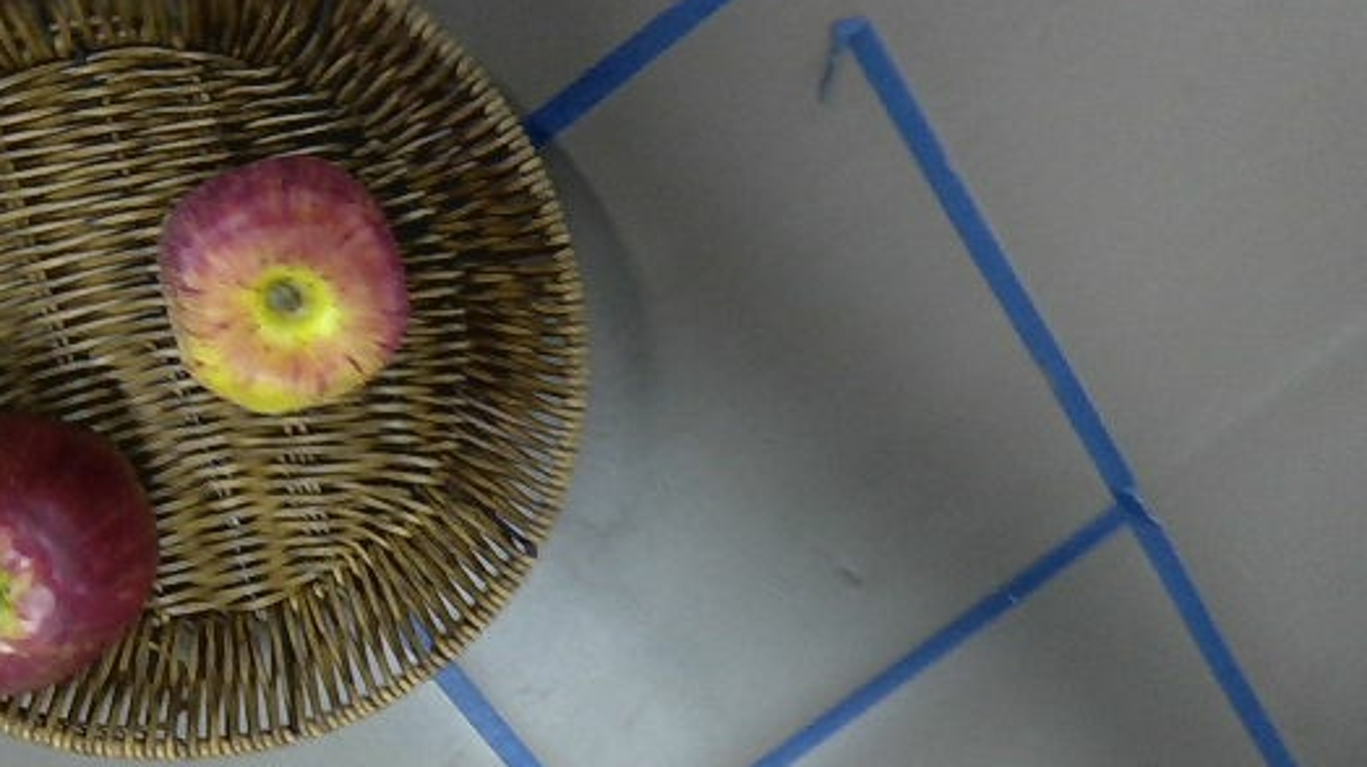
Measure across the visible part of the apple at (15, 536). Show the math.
True size ≈ 7.7 cm
Edge pixels: (15, 416), (15, 692)
Size in pixels = 692 - 416 = 276 px
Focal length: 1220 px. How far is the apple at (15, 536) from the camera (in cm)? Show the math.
Depth = focal length * true size / size in pixels = 1220 * 7.7 / 276 = 34.0 cm
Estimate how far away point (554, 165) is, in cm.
38.9
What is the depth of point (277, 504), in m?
0.40
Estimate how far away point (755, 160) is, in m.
0.40
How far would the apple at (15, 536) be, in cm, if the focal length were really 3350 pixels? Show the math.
Depth = focal length * true size / size in pixels = 3350 * 7.7 / 276 = 93.5 cm
